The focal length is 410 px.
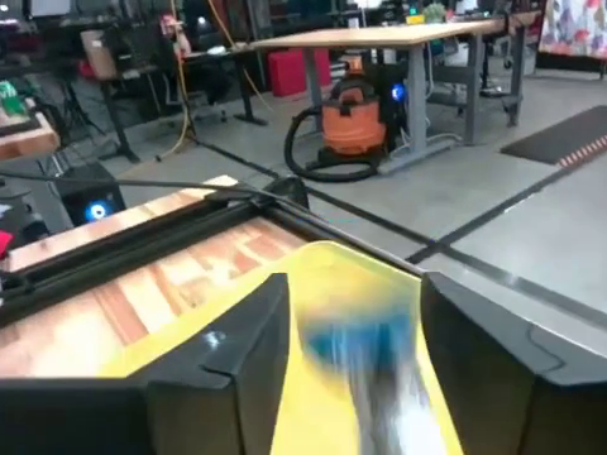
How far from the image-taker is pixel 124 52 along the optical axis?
3.443m

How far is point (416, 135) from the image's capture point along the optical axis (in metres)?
2.773

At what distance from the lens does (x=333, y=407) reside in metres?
0.267

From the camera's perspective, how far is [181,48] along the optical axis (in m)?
3.579

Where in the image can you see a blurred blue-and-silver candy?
(359,348)

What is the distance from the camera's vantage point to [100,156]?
385.9 cm

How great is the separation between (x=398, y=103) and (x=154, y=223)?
273.4 cm

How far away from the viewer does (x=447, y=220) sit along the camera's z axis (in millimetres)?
2102

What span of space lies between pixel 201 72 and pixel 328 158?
74.94 inches

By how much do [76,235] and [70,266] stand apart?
0.116 meters

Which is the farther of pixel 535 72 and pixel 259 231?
pixel 535 72

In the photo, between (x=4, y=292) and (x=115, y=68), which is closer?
(x=4, y=292)

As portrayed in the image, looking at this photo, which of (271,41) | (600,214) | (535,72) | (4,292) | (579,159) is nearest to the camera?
(4,292)

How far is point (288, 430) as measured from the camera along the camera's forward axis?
0.258 m

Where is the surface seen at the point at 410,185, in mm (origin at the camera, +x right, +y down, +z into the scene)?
(672, -266, 2540)

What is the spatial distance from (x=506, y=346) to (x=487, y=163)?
2.882 m

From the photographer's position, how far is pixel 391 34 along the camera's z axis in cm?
262.3

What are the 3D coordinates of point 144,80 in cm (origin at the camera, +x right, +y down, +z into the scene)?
(-149.6, -139.7, 395.2)
